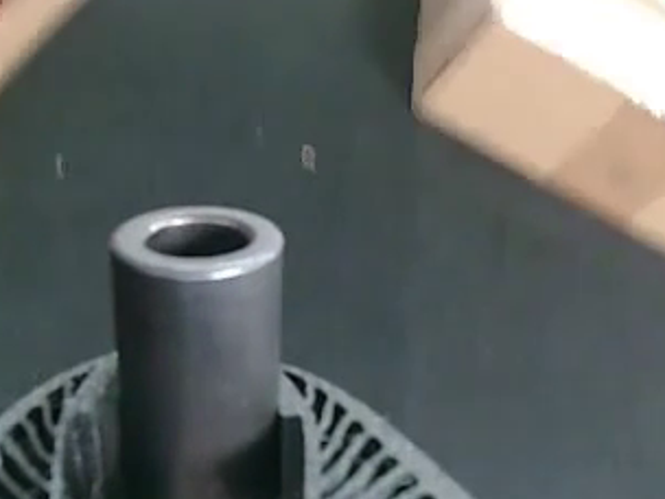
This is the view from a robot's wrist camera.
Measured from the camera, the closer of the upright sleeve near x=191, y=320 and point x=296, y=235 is the upright sleeve near x=191, y=320.
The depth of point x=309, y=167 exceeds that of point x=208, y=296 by 23.0 centimeters.
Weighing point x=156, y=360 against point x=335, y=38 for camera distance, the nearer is point x=156, y=360.
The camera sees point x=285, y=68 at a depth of 36.4 centimeters.
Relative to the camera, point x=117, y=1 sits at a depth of 33.3 centimeters.
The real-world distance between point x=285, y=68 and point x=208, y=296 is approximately 26.8 centimeters.
